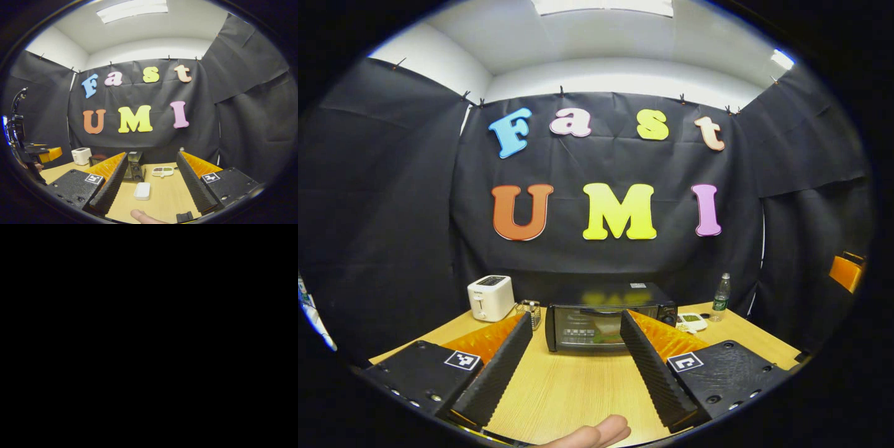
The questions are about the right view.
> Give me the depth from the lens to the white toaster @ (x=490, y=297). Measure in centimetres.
53.8 cm
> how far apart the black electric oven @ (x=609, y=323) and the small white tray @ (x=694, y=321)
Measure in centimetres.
37.5 cm
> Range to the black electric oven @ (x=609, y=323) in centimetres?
42.0 cm
